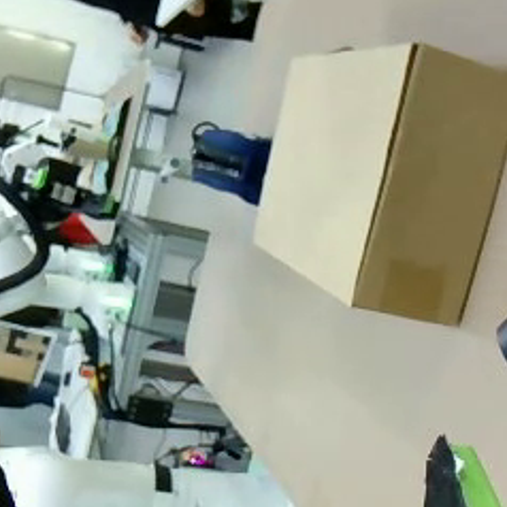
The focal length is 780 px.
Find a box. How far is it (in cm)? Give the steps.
Location: (390, 135)
Opposite edges: (353, 305), (413, 46)
Apparent size = sqrt((413 - 353)^2 + (305 - 46)^2) = 266 px
Physical size: about 18.1 cm
Distance = focal length * physical size / apparent size = 780 * 18.1 / 266 = 53.1 cm
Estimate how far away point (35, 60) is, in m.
6.313
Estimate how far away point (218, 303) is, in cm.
111.5
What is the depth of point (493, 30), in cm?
55.4
